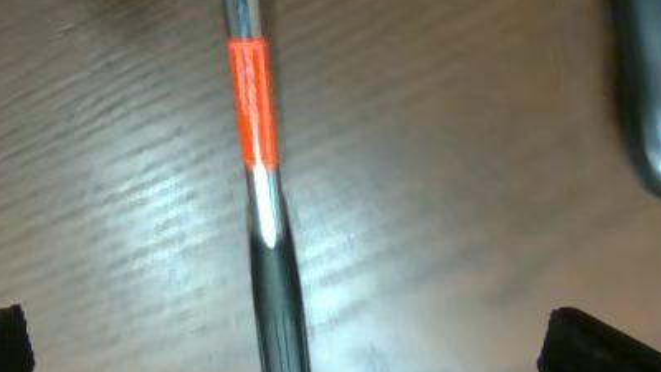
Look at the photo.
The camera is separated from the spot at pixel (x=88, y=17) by 5.0 inches.
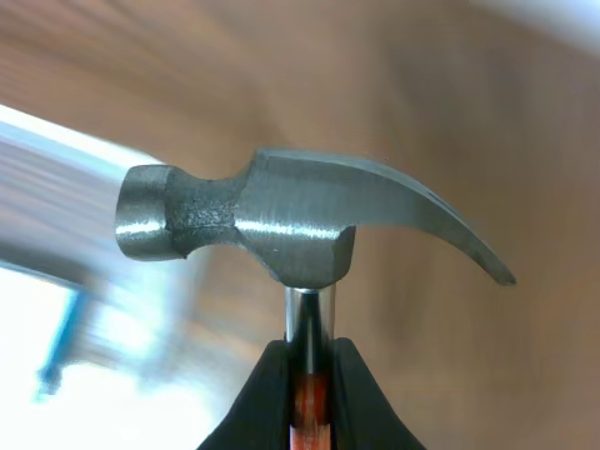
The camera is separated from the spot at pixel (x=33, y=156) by 10.9 inches.
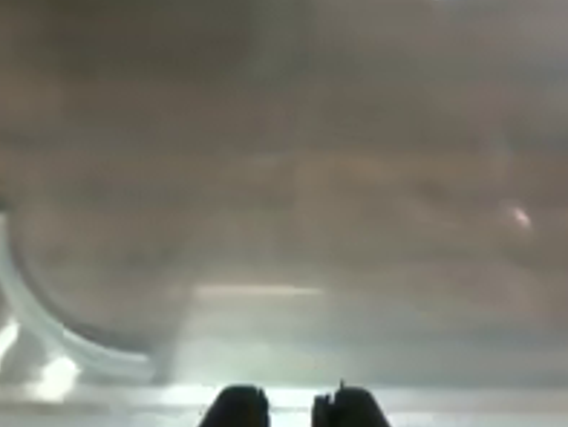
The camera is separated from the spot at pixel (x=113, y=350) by 6.6 inches.
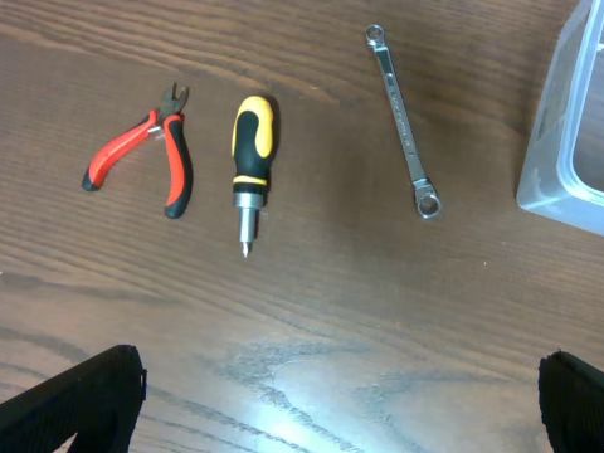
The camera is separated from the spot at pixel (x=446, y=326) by 11.6 inches.
